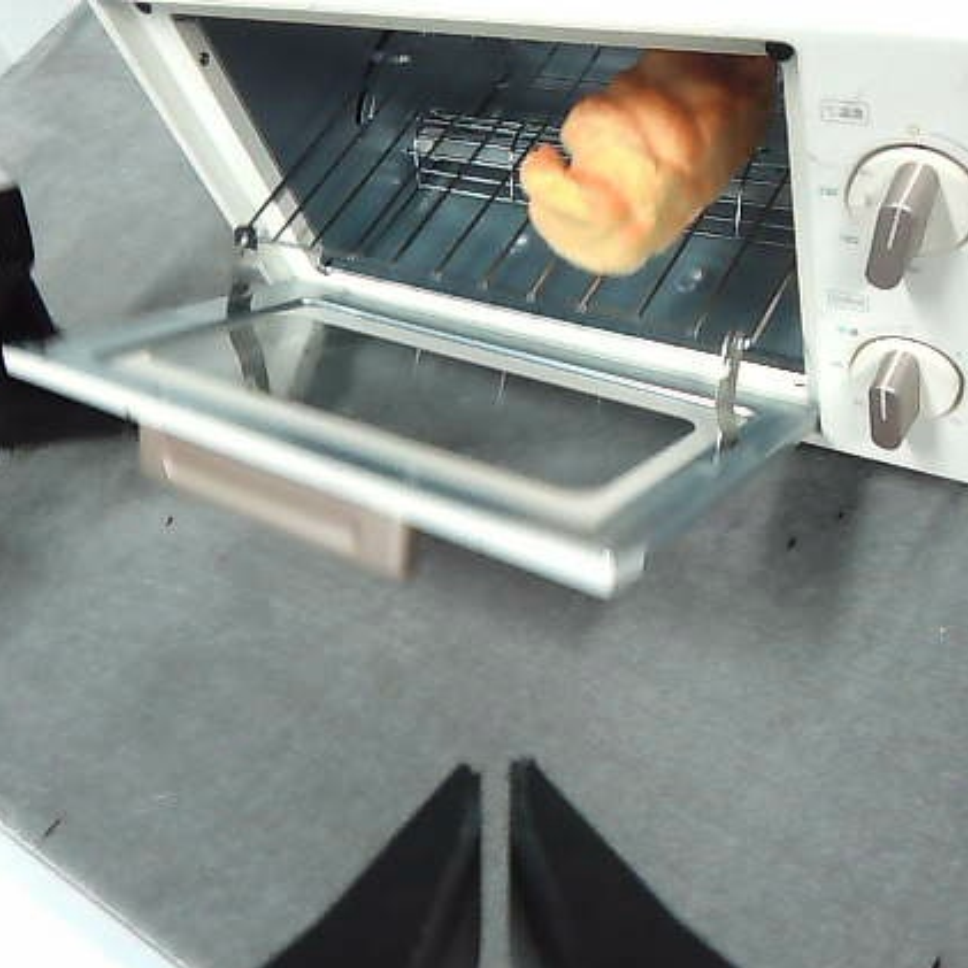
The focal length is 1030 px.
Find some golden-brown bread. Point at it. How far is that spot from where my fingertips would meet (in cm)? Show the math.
Where the fingertips would meet: at (497, 797), depth ≈ 12.3 cm
Golden-brown bread: at (642, 150), depth ≈ 37.0 cm
Ahead = object depth - fingertip depth = 37.0 - 12.3 = 24.7 cm
Right of the fingertips ≈ 5.3 cm
Down from the fingertips ≈ -17.1 cm
Straight-line distance = sqrt(ahead^2 + right^2 + down^2) = sqrt(24.7^2 + 5.3^2 + (-17.1)^2) = 30.5 cm
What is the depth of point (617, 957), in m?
0.079
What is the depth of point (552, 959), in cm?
8.6
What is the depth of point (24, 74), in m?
0.853
